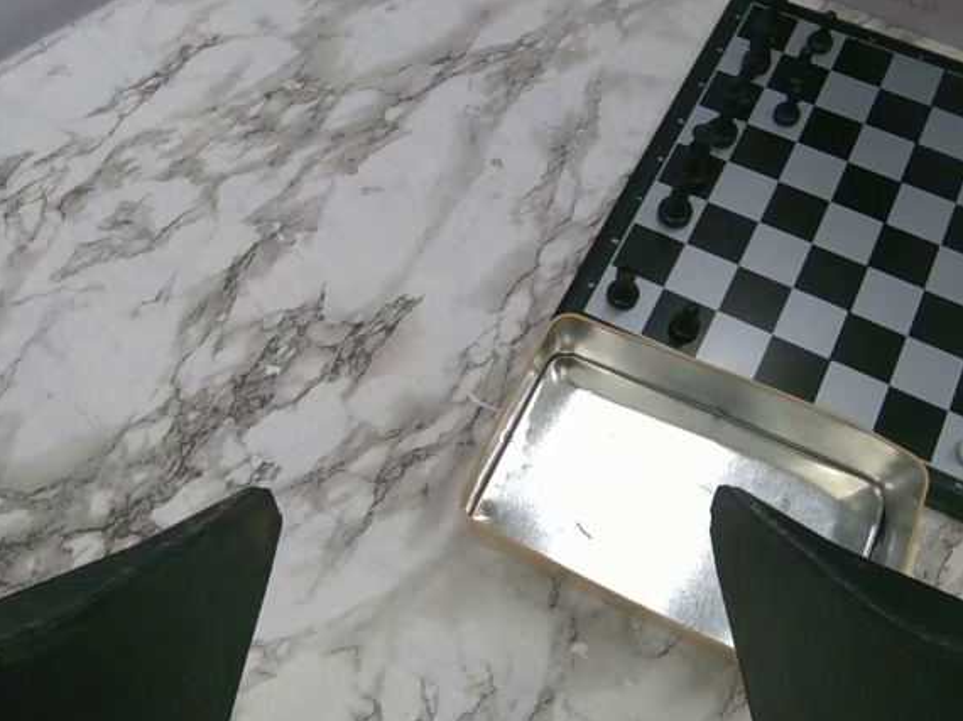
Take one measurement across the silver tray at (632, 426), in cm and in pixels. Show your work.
Real size ≈ 12.2 cm
Edge pixels: (649, 610), (751, 380)
Size in pixels = √((751 − 649)² + (610 − 380)²) = 252 px
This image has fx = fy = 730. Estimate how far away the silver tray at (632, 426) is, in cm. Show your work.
Distance = focal length × real size / size in pixels = 730 × 12.2 / 252 = 35.3 cm
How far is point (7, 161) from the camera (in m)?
0.462
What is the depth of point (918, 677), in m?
0.073
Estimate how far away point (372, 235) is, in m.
0.437
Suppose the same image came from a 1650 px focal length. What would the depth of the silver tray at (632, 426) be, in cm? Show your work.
Distance = focal length × real size / size in pixels = 1650 × 12.2 / 252 = 79.9 cm
